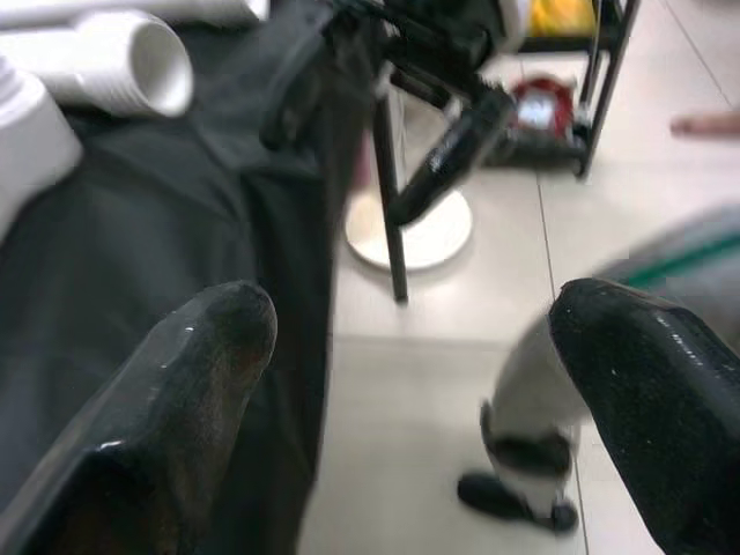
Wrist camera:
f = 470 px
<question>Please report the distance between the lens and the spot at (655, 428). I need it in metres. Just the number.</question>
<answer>0.071</answer>
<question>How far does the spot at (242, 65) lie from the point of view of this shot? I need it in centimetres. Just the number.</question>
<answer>30.3</answer>
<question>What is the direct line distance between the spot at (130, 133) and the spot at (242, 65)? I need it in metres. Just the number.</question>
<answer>0.091</answer>
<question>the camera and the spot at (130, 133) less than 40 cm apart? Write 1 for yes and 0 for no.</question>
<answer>1</answer>
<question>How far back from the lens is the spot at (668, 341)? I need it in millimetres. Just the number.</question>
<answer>69</answer>
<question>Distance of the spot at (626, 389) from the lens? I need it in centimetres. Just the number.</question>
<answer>7.8</answer>
